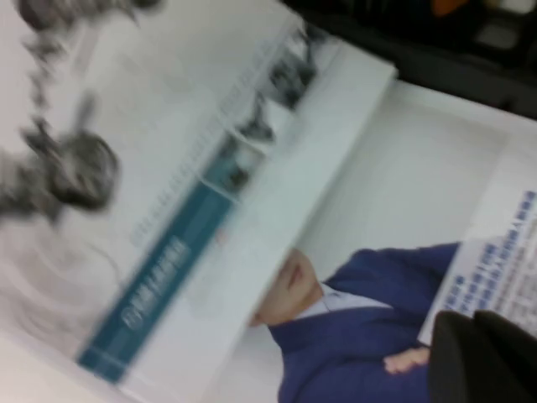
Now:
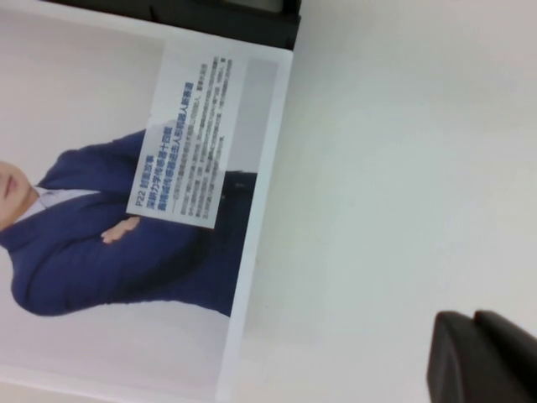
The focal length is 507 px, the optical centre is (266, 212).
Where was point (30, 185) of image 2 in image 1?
[316, 280]
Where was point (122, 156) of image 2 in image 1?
[426, 269]
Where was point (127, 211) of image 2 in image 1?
[419, 338]
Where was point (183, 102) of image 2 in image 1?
[517, 216]
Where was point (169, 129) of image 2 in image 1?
[492, 248]
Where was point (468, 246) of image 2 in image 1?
out of view
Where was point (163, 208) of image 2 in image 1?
hidden
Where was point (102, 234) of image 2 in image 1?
[385, 359]
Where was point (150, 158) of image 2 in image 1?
[460, 279]
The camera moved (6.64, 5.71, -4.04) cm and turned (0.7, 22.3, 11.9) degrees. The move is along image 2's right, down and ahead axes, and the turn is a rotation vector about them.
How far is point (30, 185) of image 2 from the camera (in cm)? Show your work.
In image 1: (316, 280)
Lens distortion: small
Without the rotation = (316, 280) rotated by (-0.7, -22.3, -11.9) degrees = (130, 298)
Disparity in y = 298 − 185 = 113 px
Pixels from centre = 298 − 212 = 86 px
Depth = (focal length × move down − pixels from centre × move ahead) / disparity = (507 × 5.71 − 86 × (-4.04)) / 113 = (2894.97 − (-347.44)) / 113 = 3242.41 / 113 = 28.7 cm
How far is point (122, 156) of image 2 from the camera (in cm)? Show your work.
In image 1: (426, 269)
Lens distortion: small
Without the rotation = (426, 269) rotated by (-0.7, -22.3, -11.9) degrees = (233, 260)
Disparity in x = 233 − 122 = 111 px
Pixels from centre = 233 − 266 = -33 px
Depth = (focal length × move right − pixels from centre × move ahead) / disparity = (507 × 6.64 − (-33) × (-4.04)) / 111 = (3366.48 − 133.32) / 111 = 3233.16 / 111 = 29.1 cm
